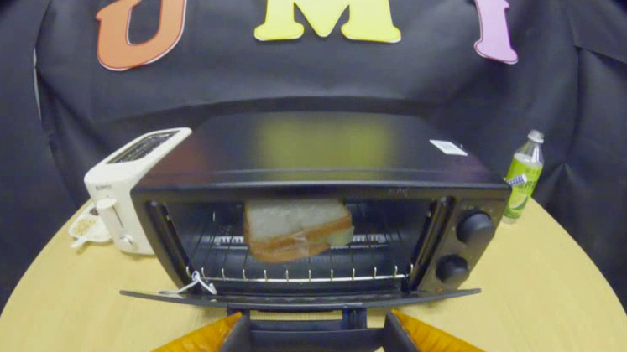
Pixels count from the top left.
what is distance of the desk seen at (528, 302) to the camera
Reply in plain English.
The distance between the camera and the desk seen at (528, 302) comes out to 23.9 centimeters.
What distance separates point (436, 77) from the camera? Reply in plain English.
Looking through the camera, point (436, 77) is about 60.5 centimeters away.
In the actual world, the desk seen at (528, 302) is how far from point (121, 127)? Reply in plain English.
Measured point to point, the desk seen at (528, 302) and point (121, 127) are 97.0 centimeters apart.
